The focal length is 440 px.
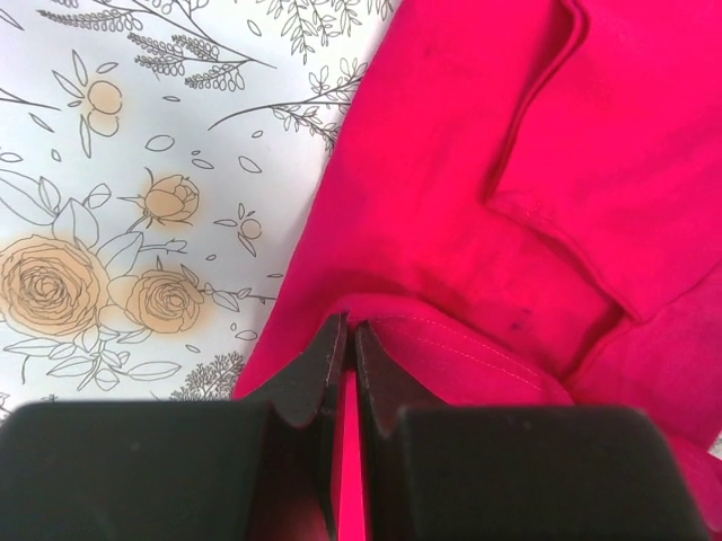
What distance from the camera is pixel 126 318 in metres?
0.169

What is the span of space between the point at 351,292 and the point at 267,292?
3.3 cm

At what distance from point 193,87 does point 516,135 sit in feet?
0.380

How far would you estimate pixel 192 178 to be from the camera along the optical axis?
0.157 metres

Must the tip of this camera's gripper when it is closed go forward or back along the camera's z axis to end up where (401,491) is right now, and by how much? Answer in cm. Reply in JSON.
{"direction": "back", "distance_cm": 11.6}

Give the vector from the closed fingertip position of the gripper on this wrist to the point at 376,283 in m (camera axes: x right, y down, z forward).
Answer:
(0.011, -0.015, 0.023)

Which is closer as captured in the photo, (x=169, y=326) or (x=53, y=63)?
(x=53, y=63)

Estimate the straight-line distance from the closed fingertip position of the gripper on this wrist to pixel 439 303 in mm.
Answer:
50

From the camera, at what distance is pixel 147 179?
155mm

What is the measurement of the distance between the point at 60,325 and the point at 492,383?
168 mm

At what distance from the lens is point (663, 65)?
161mm

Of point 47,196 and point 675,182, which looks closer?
point 47,196

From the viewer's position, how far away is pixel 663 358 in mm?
203

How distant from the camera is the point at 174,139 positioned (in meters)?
0.152

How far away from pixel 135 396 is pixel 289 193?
0.104 m

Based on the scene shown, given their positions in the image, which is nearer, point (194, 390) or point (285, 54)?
point (285, 54)

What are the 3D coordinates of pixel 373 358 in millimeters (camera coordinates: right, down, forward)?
(5, 20, 103)

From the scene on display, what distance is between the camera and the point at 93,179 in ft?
0.498

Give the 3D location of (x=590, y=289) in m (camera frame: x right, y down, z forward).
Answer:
(0.103, 0.006, 0.190)

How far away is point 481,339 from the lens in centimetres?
17.9

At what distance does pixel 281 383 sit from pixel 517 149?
12.7 cm

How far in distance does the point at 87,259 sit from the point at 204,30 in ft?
0.296

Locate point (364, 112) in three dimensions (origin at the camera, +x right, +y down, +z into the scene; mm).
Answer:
(5, -57, 155)

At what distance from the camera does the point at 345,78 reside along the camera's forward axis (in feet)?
0.506

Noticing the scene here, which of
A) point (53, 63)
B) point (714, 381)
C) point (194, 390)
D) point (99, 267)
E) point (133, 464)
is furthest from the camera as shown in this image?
point (714, 381)

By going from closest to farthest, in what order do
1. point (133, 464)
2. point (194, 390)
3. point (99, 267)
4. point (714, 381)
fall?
point (133, 464), point (99, 267), point (194, 390), point (714, 381)

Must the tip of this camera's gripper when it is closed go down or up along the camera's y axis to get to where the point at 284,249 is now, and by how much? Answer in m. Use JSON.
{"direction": "up", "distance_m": 0.028}
